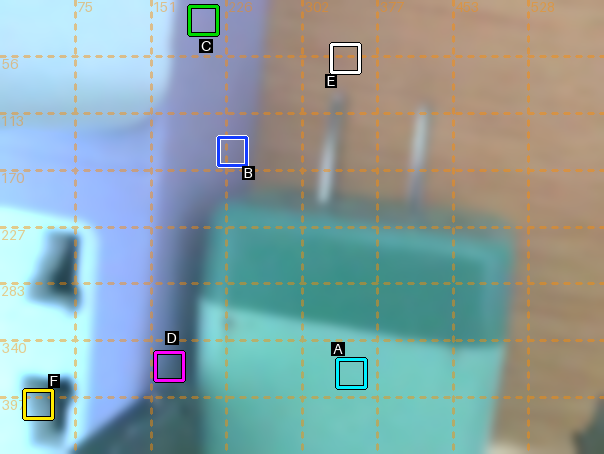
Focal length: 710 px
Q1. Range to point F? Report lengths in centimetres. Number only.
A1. 10.0

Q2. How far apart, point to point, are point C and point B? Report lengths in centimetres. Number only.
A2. 2.2

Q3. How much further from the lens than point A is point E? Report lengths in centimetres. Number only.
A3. 2.1

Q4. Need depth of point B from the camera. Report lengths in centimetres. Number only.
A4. 11.0

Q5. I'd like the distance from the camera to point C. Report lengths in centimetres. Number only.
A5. 9.5

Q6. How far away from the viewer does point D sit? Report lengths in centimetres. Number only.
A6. 10.2

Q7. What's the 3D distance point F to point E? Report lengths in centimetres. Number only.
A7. 6.6

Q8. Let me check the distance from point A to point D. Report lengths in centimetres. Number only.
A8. 2.7

